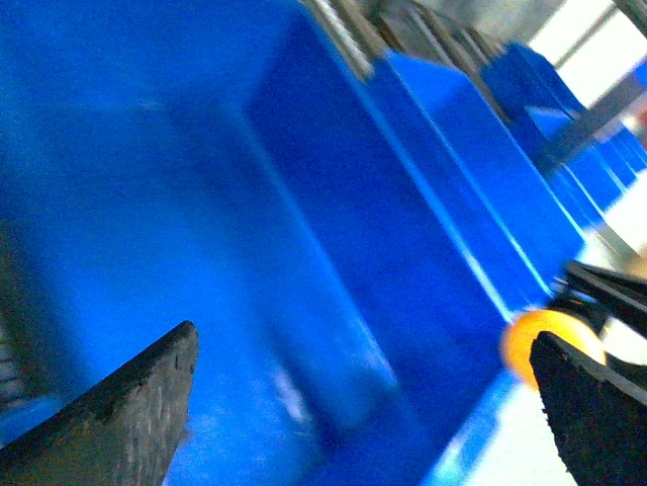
1. which one is more distant point (290, 222) or point (321, 434)
Reply in plain English.
Point (290, 222) sits farther back.
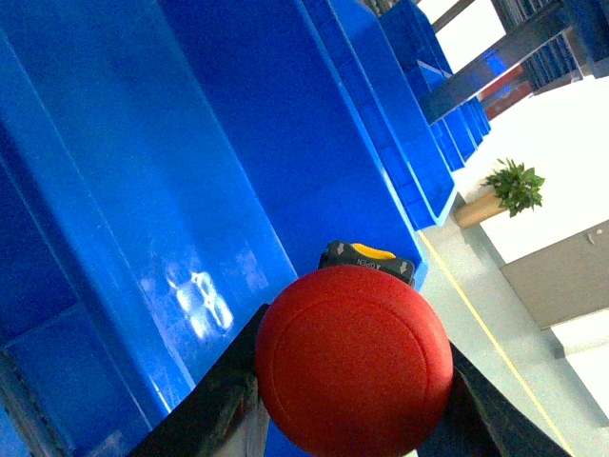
2. which one is more distant point (200, 141) or the held red button at (352, 374)
Reply in plain English.
Point (200, 141) sits farther back.
